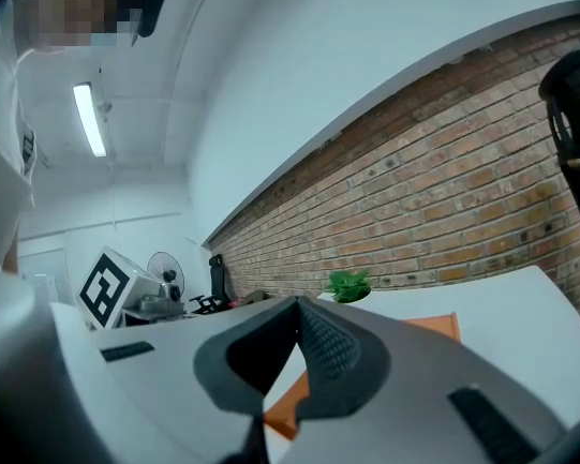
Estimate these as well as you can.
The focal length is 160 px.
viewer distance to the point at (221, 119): 131 centimetres
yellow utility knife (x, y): no yellow utility knife in this image
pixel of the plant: (351, 286)
